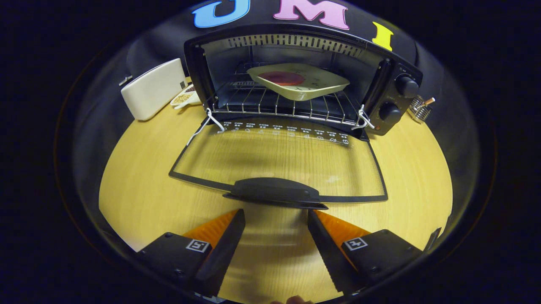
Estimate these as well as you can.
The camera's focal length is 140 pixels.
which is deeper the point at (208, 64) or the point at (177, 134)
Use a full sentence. Between the point at (208, 64) and the point at (177, 134), the greater distance from the camera belongs to the point at (177, 134).
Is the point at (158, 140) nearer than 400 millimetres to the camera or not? Yes.
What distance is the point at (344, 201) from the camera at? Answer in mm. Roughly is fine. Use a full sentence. The point at (344, 201) lies at roughly 157 millimetres from the camera.
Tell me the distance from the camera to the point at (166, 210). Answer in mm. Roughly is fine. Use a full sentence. Measured from the camera, the point at (166, 210) is 148 millimetres away.
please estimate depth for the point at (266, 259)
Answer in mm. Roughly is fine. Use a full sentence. Measured from the camera, the point at (266, 259) is 118 millimetres away.
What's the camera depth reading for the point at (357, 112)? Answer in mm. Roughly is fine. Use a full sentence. As far as I can tell, the point at (357, 112) is 171 millimetres from the camera.
